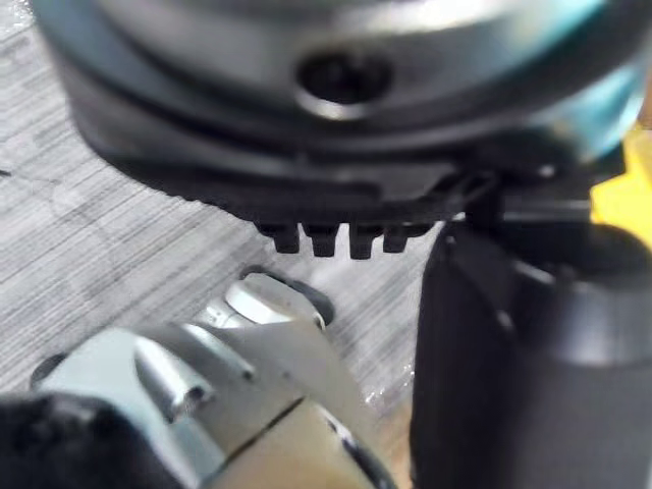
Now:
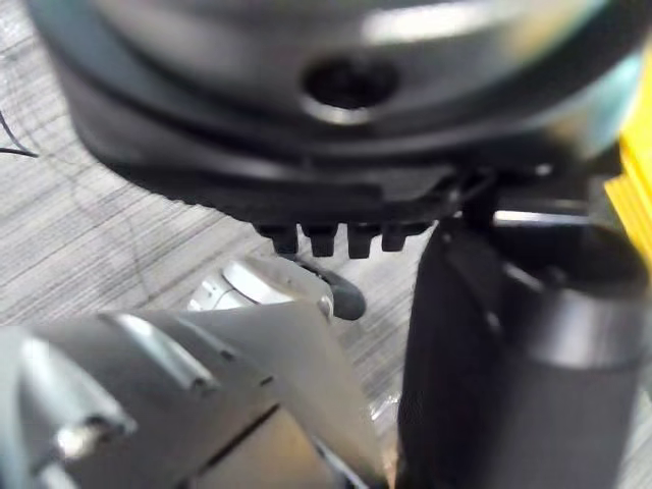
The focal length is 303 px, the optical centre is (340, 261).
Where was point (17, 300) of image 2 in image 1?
out of view
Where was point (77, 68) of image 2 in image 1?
on the gripper
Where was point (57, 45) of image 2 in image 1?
on the gripper
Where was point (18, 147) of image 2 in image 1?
out of view
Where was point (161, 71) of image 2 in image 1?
on the gripper
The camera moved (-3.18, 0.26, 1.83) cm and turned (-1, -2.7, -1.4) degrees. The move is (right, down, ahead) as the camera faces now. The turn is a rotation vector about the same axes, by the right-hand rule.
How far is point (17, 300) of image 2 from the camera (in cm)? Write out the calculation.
In image 1: out of view, so can't triangulate
Depth ≈ 52.3 cm
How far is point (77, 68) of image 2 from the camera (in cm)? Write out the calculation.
In image 1: it moves with the camera, so can't triangulate
Depth ≈ 4.0 cm
